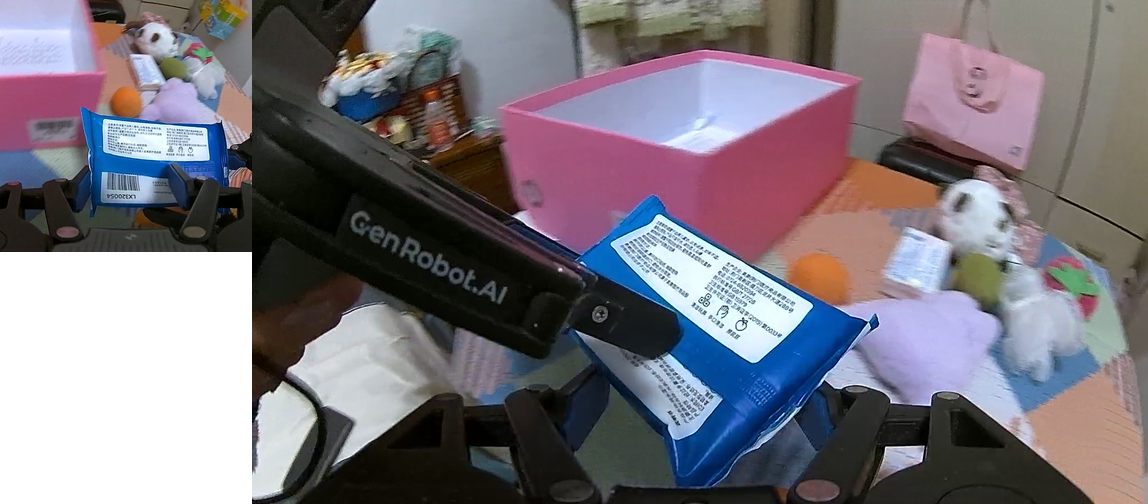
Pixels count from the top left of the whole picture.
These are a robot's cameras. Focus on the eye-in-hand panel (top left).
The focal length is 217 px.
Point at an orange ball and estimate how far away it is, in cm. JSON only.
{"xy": [127, 101], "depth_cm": 28.0}
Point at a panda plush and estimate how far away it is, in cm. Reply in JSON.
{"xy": [162, 39], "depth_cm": 36.0}
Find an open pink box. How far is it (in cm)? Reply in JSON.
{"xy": [11, 77], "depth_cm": 14.7}
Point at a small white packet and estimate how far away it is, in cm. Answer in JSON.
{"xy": [146, 72], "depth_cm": 34.7}
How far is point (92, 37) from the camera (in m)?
0.214
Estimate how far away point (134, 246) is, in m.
0.052
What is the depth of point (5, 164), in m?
0.210
